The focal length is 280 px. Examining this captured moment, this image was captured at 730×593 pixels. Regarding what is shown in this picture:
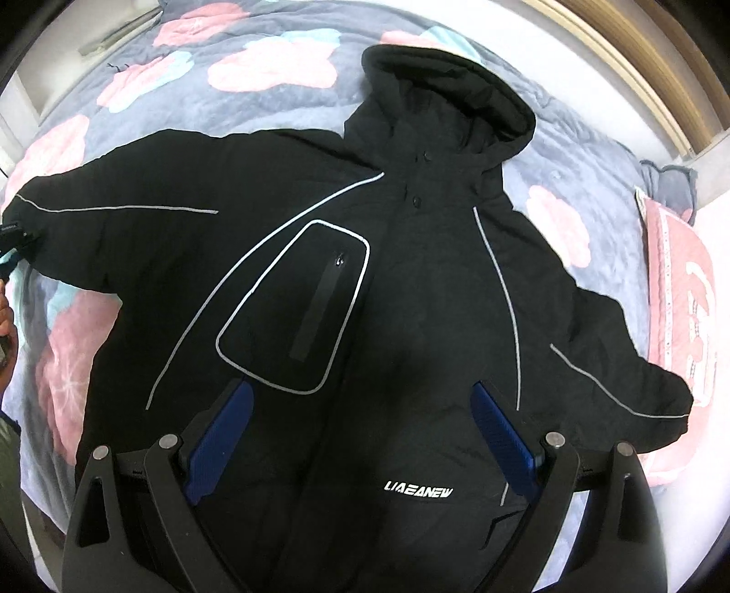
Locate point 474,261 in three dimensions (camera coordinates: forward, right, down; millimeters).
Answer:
(281, 122, -49)

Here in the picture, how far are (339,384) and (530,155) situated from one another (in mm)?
494

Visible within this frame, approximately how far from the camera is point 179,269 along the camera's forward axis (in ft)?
0.76

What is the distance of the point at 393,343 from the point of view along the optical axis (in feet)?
0.83

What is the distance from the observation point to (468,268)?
276 millimetres

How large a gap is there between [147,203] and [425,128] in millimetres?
362

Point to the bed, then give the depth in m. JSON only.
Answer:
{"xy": [282, 113], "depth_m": 0.317}

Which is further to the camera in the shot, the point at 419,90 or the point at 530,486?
the point at 419,90

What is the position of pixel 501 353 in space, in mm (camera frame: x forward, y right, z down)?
(266, 149, 49)

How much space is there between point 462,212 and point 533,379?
21.1cm

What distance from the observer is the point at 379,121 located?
30.4cm

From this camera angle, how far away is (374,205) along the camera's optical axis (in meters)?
0.28

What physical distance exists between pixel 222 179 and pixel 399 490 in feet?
1.21

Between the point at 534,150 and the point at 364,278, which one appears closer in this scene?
the point at 364,278

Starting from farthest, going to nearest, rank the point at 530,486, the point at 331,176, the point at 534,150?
the point at 534,150
the point at 331,176
the point at 530,486

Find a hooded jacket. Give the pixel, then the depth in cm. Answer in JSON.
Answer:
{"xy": [373, 283], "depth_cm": 26.3}

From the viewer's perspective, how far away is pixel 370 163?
0.29 m

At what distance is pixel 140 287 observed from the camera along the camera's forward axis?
0.22 meters

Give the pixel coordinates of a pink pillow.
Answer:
[684, 310]

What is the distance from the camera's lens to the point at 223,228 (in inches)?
9.78
